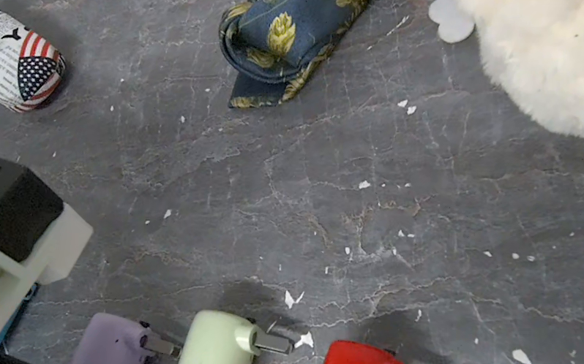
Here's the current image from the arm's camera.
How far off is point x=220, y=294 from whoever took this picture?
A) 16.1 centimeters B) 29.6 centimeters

B)

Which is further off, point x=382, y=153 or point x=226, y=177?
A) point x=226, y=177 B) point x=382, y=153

A)

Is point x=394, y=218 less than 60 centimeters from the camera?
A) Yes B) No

A)

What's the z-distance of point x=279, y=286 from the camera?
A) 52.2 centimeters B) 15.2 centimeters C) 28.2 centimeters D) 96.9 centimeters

C)

